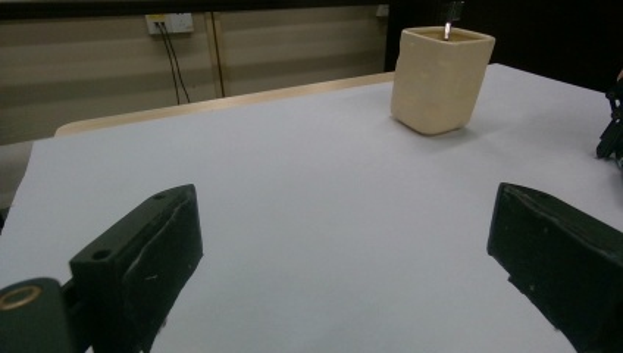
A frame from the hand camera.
Prompt: Do you know how wide the cup is?
Response: It's about 95mm across.

